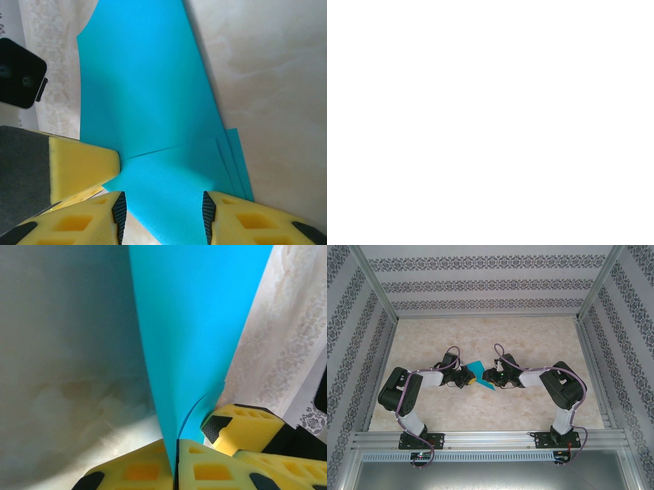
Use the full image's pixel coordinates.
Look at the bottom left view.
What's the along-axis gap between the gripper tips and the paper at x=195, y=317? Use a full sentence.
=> Depth-wise, along the approach, the paper at x=195, y=317 lies in front of the fingers by 0.019 m.
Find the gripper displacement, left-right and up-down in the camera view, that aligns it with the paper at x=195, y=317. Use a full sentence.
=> Along its own axes, the gripper should go toward the paper at x=195, y=317 by 0.007 m to the right and 0.052 m up.
